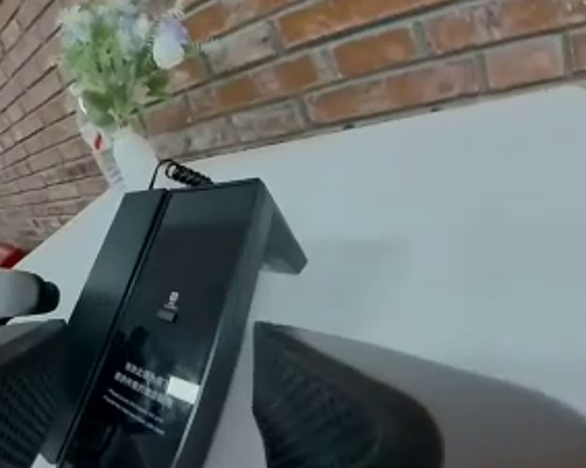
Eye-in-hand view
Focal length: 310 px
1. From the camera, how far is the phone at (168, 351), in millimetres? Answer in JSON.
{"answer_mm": 148}
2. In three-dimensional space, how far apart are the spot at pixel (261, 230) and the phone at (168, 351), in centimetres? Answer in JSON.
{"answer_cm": 7.9}
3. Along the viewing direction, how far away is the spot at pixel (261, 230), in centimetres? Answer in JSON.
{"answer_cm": 17.5}
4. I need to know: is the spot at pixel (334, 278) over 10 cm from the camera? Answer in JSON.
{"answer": true}
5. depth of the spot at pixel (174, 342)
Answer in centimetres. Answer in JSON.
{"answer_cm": 14.9}
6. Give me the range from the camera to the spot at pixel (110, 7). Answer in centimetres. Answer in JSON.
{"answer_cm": 25.3}
